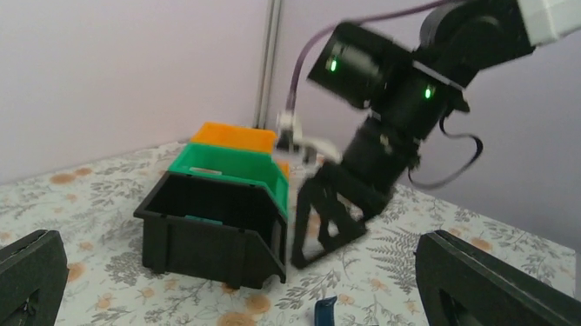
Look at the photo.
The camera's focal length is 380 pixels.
> If the end effector wanted to touch the black bin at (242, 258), how should it shift along each of its own axes? Spell it out.
right: zero centimetres / down: twenty-five centimetres / forward: twenty-four centimetres
